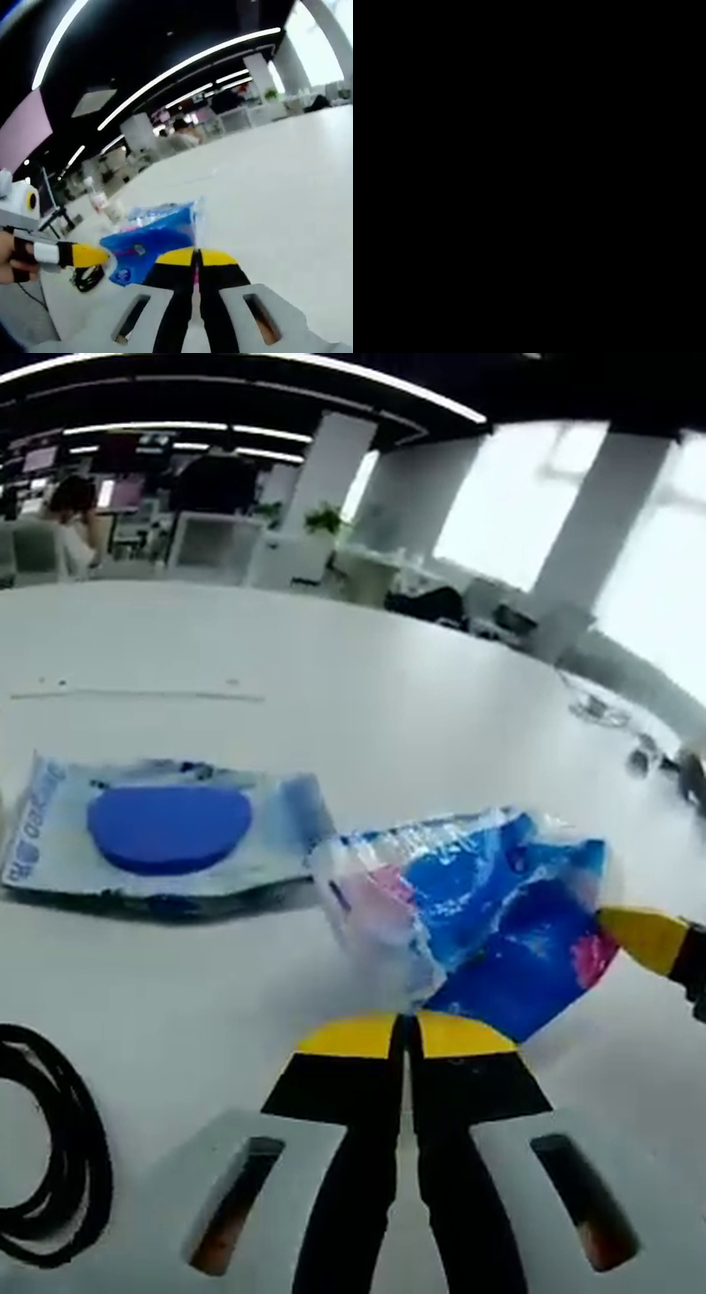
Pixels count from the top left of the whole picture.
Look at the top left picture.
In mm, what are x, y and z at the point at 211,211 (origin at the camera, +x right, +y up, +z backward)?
(69, -70, -302)

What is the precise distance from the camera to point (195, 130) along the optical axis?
2.560m

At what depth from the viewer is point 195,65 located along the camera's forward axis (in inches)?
160.67

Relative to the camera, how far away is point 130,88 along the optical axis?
3849mm

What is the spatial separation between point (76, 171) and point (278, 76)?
791.0 cm

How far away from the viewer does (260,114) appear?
2.552 m

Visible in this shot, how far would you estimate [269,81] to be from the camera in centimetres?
380.5

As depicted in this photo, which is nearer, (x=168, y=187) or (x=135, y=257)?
(x=135, y=257)

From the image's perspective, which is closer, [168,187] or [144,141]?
[168,187]

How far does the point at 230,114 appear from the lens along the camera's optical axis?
6.281 ft

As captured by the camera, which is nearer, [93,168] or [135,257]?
[135,257]

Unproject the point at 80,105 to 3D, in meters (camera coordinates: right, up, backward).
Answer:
(-2.120, 1.518, -2.652)

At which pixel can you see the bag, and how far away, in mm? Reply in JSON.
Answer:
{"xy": [150, 237], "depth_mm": 161}

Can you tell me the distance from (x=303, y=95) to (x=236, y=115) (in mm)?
1484

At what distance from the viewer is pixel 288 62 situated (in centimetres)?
270.7

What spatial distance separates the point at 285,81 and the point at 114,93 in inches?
202.26

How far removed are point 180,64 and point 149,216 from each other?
3.974m

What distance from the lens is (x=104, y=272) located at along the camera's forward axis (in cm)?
25.6
